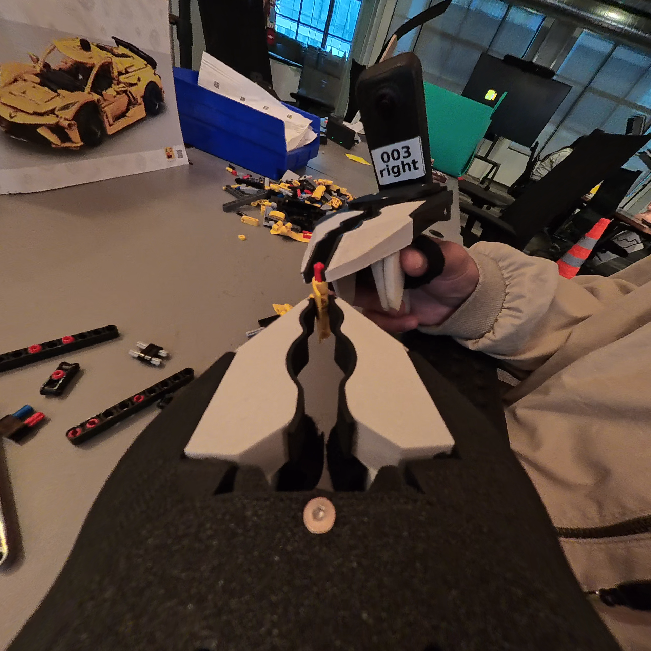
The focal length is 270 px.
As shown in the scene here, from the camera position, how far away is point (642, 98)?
434.0 centimetres

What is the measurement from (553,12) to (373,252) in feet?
22.200

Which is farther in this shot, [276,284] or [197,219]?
[197,219]

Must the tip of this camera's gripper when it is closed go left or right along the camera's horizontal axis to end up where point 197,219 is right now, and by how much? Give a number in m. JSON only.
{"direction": "left", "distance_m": 0.168}

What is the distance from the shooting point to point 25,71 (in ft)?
0.854

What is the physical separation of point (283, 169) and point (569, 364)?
529 mm

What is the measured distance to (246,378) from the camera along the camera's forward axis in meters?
0.084

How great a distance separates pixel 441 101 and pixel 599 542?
145.2 centimetres

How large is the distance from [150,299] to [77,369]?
0.082 meters

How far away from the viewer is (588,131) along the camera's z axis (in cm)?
476.9

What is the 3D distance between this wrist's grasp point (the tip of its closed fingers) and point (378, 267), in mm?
36

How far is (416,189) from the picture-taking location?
19.9 centimetres

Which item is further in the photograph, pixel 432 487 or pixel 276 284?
pixel 276 284

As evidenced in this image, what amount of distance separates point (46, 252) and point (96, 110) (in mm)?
209

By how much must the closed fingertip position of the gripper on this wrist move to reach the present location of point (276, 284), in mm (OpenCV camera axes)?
(-55, -31, 153)

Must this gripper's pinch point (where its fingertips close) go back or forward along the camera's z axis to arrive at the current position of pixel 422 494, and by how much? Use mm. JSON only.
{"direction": "back", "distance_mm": 95}

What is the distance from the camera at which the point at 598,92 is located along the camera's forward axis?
14.653 feet

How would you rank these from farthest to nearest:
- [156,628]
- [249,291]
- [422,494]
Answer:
[249,291] → [422,494] → [156,628]

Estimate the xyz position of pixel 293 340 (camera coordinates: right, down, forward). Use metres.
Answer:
(-0.012, 0.005, 0.101)

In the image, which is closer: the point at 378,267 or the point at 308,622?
the point at 308,622

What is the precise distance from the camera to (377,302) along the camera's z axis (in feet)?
0.731

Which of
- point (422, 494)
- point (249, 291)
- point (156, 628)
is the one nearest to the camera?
point (156, 628)

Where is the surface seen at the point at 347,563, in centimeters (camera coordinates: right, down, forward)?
(0.3, 3.8, 4.4)

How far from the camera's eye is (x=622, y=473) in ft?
0.596

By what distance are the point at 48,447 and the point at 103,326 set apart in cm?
8.4

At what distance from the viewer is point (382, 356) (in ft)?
0.307

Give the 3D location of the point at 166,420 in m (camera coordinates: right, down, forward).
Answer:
(-0.041, 0.025, 0.071)
